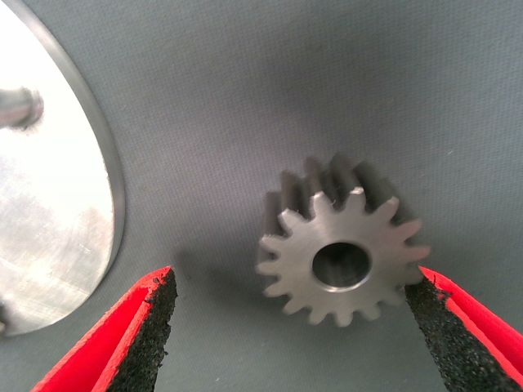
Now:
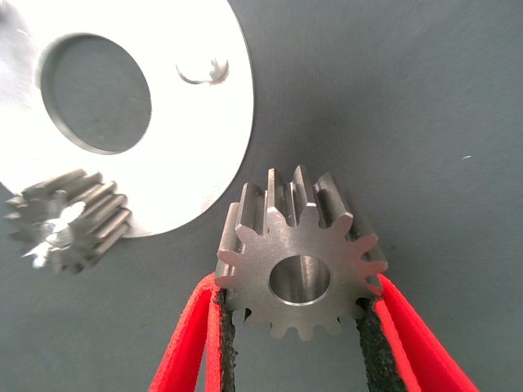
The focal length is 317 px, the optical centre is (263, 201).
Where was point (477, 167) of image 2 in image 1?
[476, 161]
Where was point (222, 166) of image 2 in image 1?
[93, 232]
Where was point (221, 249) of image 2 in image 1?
on the gripper
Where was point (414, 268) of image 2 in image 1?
[408, 310]
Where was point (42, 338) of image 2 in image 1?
out of view
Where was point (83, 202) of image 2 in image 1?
out of view
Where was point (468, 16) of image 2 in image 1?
out of view
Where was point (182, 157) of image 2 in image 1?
[36, 230]
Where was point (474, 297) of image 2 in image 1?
hidden
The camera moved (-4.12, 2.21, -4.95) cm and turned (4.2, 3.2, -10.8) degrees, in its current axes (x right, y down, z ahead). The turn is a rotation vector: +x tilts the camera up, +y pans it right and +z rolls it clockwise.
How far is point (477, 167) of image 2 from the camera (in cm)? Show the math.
Same point in image 1: (476, 161)
Lens distortion: small
With the camera's turn undone = (476, 161) rotated by (-4.2, -3.2, 10.8) degrees = (452, 223)
Disparity in y = 223 − 167 = 56 px
Pixels from centre = 223 − 201 = 22 px
Depth = (focal length × move down − pixels from centre × move ahead) ÷ disparity = (317 × 2.21 − 22 × (-4.95)) ÷ 56 = (700.57 − (-108.9)) ÷ 56 = 809.47 ÷ 56 = 14.5 cm
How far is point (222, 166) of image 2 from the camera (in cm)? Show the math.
Same point in image 1: (93, 232)
Lens distortion: small
With the camera's turn undone = (93, 232) rotated by (-4.2, -3.2, 10.8) degrees = (63, 221)
Disparity in x = 63 − 222 = -159 px
Pixels from centre = 63 − 263 = -200 px
Depth = (focal length × move right − pixels from centre × move ahead) ÷ disparity = (317 × (-4.12) − (-200) × (-4.95)) ÷ (-159) = (-1306.04 − 990) ÷ (-159) = -2296.04 ÷ (-159) = 14.4 cm
